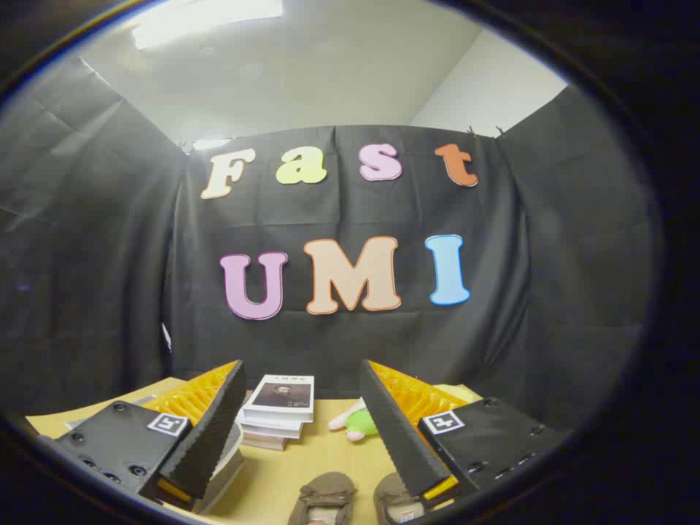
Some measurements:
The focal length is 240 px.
The picture puts the surface at (209, 180) at a depth of 102.2 cm.
The surface at (197, 286) appears at a camera distance of 91.5 cm.
Checking the surface at (126, 207) against the surface at (270, 144), the farther from the camera turns out to be the surface at (270, 144).
The camera's distance to the surface at (178, 405) comes out to 6.7 cm.
The surface at (168, 235) lies at roughly 92.0 cm from the camera.
From where the picture was taken, the surface at (300, 333) is about 89.9 cm away.
